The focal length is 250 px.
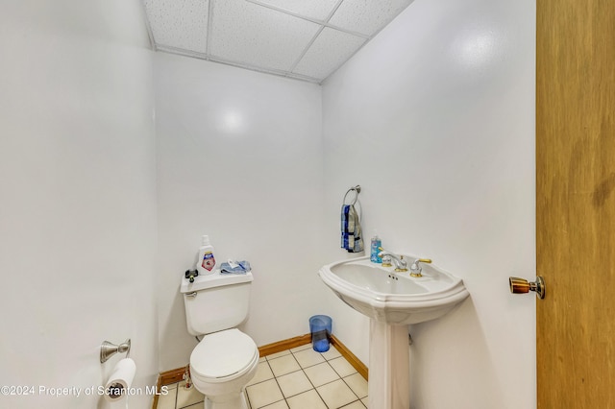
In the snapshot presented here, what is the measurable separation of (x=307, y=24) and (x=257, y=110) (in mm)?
720

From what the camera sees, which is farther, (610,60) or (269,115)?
(269,115)

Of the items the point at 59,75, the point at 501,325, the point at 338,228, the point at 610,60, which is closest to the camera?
the point at 610,60

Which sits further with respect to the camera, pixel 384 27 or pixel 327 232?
pixel 327 232

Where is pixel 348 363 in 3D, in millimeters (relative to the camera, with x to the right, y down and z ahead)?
(315, 1227, 1903)

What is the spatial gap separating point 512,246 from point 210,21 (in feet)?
6.25

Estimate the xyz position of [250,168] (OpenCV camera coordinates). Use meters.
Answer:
(-0.46, -0.29, 1.98)

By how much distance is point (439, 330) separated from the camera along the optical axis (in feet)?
3.97

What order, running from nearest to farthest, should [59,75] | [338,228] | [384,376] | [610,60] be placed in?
[610,60]
[59,75]
[384,376]
[338,228]

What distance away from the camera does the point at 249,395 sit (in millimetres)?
1619

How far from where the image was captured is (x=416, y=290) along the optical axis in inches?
47.5

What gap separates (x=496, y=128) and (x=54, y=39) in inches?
53.2

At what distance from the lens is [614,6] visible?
42 centimetres

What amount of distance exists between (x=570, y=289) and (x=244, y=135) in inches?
75.4

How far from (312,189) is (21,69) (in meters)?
1.87

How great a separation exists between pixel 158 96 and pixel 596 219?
2.16 metres

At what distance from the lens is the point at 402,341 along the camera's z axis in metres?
1.24

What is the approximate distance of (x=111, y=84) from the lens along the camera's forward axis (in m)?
0.85

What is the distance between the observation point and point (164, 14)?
4.63 feet

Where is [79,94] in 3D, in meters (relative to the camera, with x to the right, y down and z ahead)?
(-0.57, -0.27, 0.62)

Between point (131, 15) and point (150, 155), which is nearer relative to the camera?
point (131, 15)

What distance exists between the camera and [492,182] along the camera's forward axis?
3.24ft

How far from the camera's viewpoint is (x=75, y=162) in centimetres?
59
